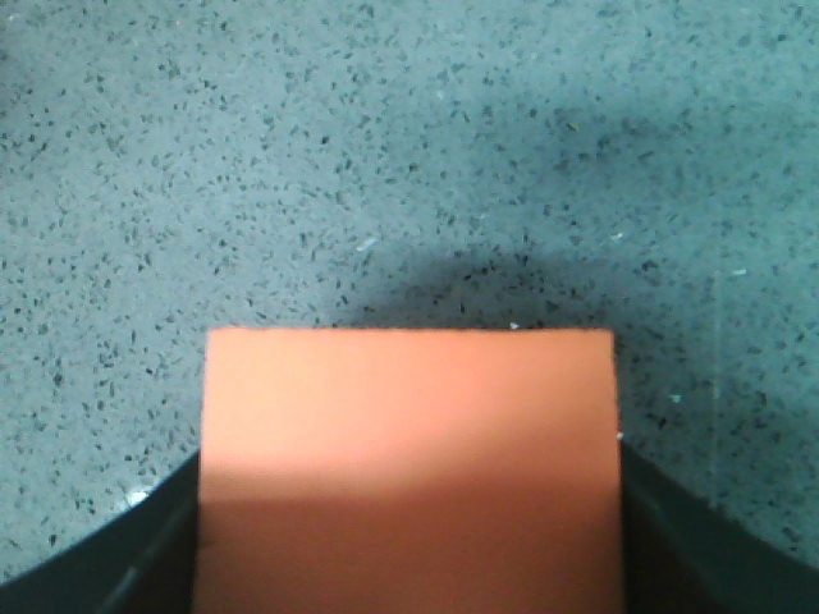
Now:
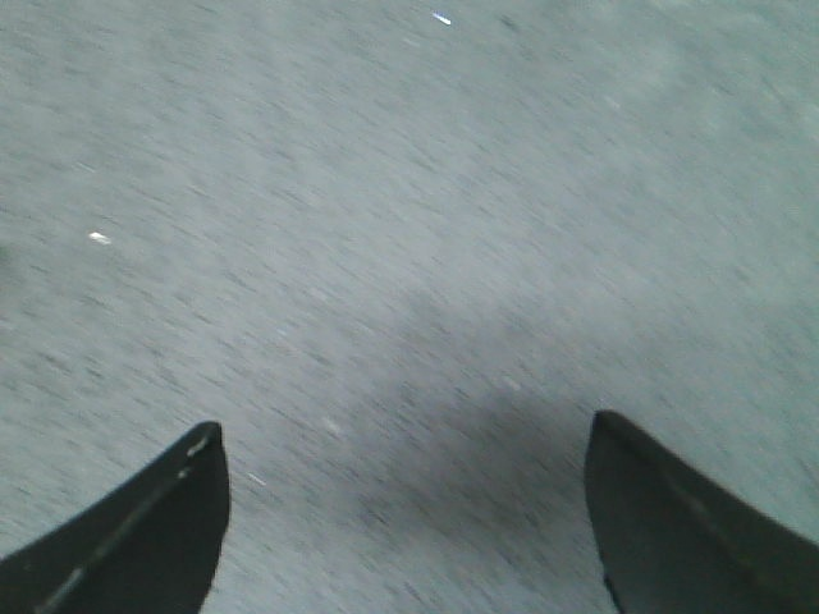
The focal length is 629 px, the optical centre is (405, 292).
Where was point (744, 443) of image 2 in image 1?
out of view
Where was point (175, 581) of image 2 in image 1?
on the gripper
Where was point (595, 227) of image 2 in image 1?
out of view
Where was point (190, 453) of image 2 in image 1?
on the gripper
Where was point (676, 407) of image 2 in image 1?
out of view
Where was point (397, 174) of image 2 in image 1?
out of view
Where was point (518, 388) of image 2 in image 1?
out of view
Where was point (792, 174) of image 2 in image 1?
out of view
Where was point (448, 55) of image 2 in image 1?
out of view
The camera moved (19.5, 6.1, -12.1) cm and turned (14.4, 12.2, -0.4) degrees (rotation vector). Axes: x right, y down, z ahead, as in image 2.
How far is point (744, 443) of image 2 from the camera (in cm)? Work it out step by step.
Same point in image 1: out of view, so can't triangulate
Depth ≈ 31.1 cm
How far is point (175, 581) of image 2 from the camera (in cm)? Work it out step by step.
Same point in image 1: it moves with the camera, so can't triangulate
Depth ≈ 9.0 cm
